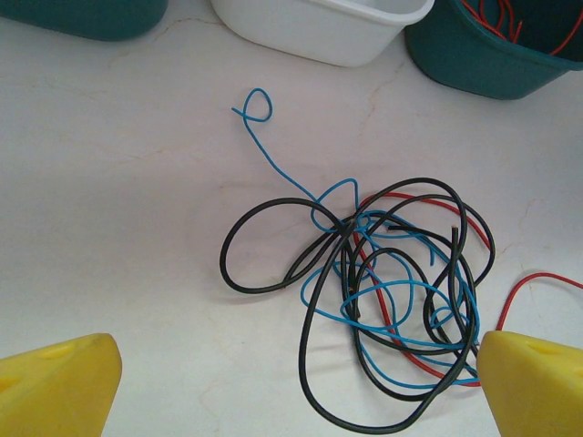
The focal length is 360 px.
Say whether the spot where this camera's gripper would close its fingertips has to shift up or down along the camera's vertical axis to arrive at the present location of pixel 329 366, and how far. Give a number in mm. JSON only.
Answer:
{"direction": "down", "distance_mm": 52}

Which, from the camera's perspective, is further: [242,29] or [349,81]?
[349,81]

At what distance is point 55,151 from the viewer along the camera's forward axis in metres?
0.20

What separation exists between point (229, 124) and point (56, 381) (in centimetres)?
19.1

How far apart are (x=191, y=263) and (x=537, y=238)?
283 mm

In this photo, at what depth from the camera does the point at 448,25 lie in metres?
0.27

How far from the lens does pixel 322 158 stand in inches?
9.99

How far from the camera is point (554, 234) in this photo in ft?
1.01

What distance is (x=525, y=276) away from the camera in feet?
0.93

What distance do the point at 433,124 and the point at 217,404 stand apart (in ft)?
0.87

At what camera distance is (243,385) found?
190 millimetres

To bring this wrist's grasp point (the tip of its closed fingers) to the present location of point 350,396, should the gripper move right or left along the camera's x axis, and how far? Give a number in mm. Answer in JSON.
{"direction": "right", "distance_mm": 32}

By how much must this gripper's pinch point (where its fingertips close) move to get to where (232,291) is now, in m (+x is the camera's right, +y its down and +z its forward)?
(-0.035, 0.007, 0.111)

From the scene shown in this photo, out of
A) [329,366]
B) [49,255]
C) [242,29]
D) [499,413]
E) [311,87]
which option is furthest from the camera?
[311,87]

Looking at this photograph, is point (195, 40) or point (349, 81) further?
point (349, 81)

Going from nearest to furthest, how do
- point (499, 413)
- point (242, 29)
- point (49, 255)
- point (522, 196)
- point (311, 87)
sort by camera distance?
point (499, 413) < point (49, 255) < point (242, 29) < point (311, 87) < point (522, 196)

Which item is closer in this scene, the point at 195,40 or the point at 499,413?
the point at 499,413

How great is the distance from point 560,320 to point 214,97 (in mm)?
312

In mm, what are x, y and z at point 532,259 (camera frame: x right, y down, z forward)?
(197, 34, 291)

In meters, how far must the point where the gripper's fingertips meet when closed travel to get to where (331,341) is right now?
0.13

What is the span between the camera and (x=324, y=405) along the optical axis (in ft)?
0.66

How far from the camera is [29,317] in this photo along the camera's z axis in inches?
6.64

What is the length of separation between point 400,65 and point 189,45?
0.587 ft

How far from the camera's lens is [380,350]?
222mm

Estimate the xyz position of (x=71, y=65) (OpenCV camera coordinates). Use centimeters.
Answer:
(-13.3, -9.3, 21.4)

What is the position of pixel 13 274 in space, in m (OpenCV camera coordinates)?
(-0.135, 0.027, 0.172)

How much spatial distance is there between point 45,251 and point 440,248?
0.816 feet
